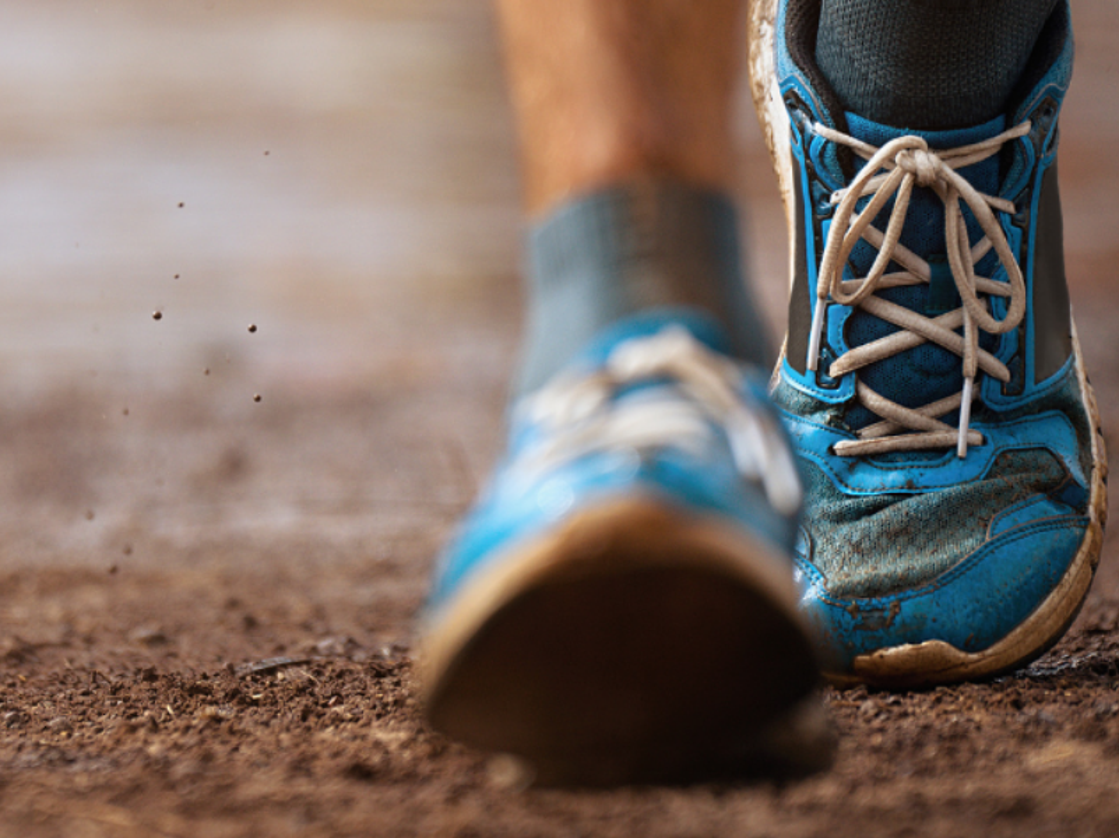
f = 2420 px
In this photo, does the blue running shoe seen at (630,577) lie less than 300 millimetres from the point the shot was taken from? Yes or no? no
Work out how far the gray sock seen at (634,271) is from the shoe tongue seen at (928,300). In millimetres, please. 194
Distance of the laced shoelace seen at (915,330) from the lens? In millimetres, please. 872
Ranking the shoe tongue seen at (928,300) and the gray sock seen at (634,271) by distance from the camera, which comes out farther? shoe tongue
Camera distance of pixel (841,349)? In millimetres, please. 881
How far are the blue running shoe seen at (630,577) and the laced shoelace seen at (915,330) from each other? In millimetres, please. 271
